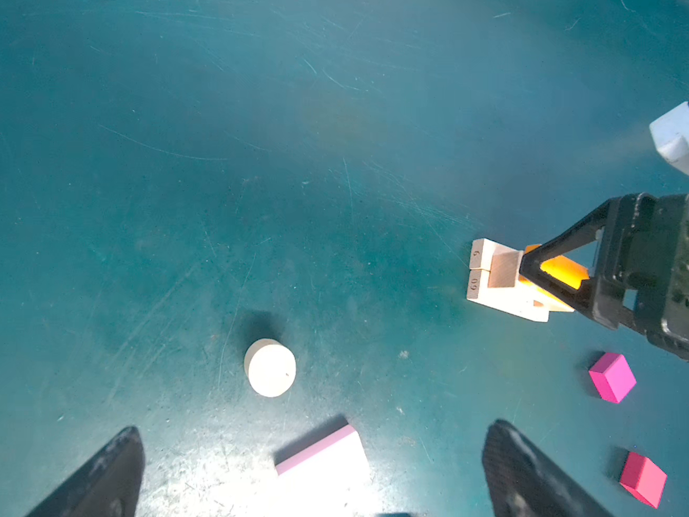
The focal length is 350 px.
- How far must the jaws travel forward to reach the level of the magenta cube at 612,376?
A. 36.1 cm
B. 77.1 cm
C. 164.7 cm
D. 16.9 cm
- D
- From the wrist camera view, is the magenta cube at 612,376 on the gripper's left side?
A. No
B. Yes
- A
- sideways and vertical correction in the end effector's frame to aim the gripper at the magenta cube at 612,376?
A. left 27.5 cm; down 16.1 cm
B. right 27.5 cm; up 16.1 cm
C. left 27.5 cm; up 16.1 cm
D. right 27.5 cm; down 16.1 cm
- D
